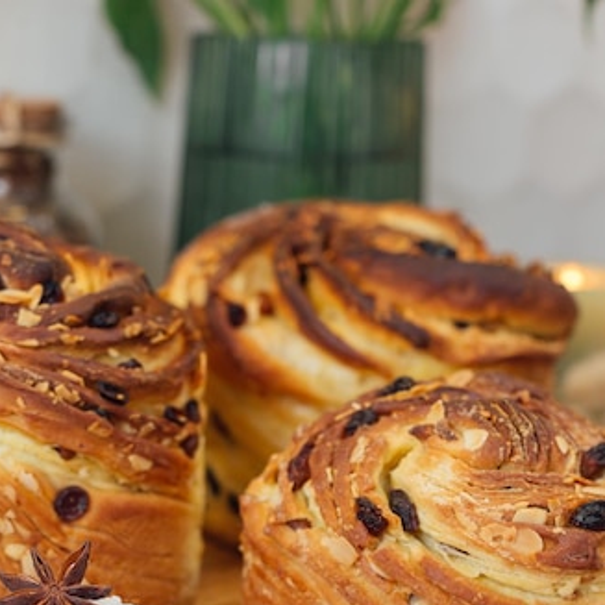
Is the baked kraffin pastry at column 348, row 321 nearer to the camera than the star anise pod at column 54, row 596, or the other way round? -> The star anise pod
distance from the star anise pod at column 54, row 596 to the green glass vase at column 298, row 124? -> 13.5 in
